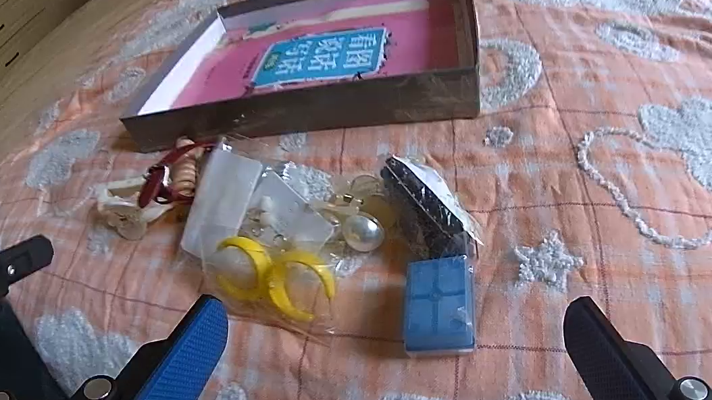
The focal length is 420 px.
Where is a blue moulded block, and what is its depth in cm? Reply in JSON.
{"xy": [439, 307], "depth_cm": 17.5}
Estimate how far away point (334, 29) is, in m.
0.408
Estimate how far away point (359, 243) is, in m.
0.227
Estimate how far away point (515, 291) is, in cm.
19.3
